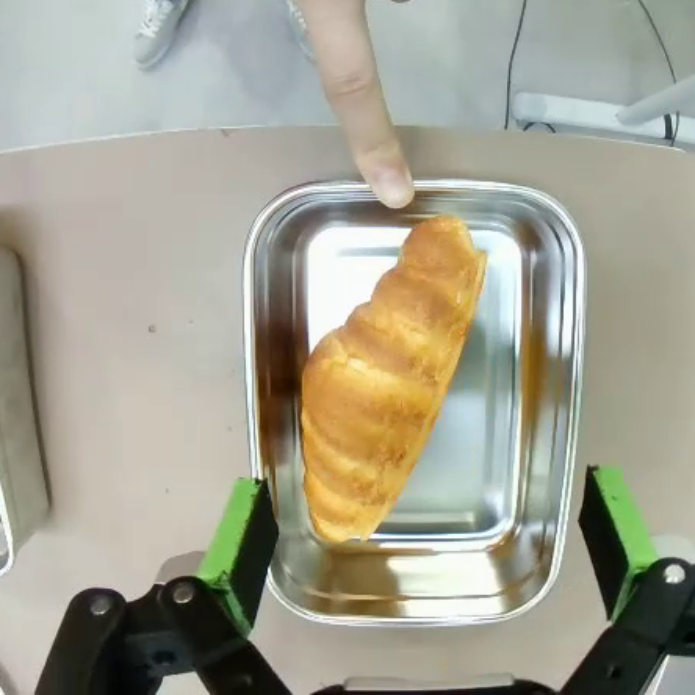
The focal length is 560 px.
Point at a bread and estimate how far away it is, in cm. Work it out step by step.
Position in the image: (387, 382)
Endpoints: (317, 347), (441, 402)
Span in the image = √((441 - 317)² + (402 - 347)²) = 136 px
Actual span ≈ 4.9 cm
Depth = focal length · actual span / span in the image = 560 · 4.9 / 136 = 20.2 cm
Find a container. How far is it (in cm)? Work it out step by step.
Position in the image: (551, 412)
Endpoints: (246, 401), (581, 401)
Span in the image = 581 - 246 = 335 px
Actual span ≈ 12.6 cm
Depth = focal length · actual span / span in the image = 560 · 12.6 / 335 = 21.1 cm
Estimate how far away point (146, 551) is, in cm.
28.1
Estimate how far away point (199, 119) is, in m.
1.072
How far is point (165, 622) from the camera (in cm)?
9.9
